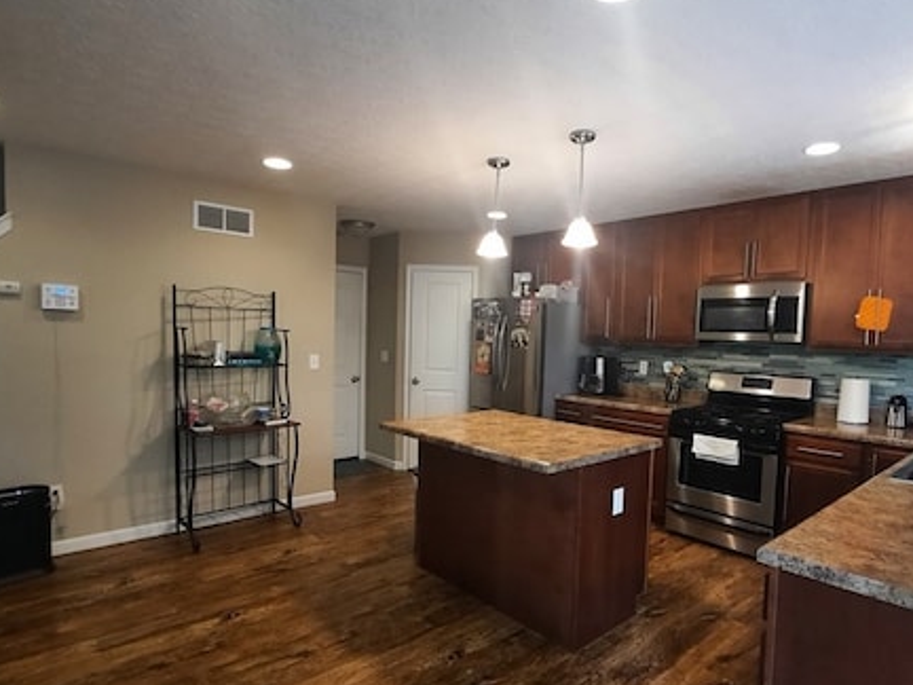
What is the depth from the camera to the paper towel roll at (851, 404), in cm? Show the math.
Edges: (853, 377), (853, 425)
Real size across the view ≈ 30.6 cm
Apparent size = 425 − 377 = 48 px
Focal length ≈ 560 px
Distance from the camera = focal length × real size ÷ apparent size = 560 × 30.6 ÷ 48 = 357.0 cm
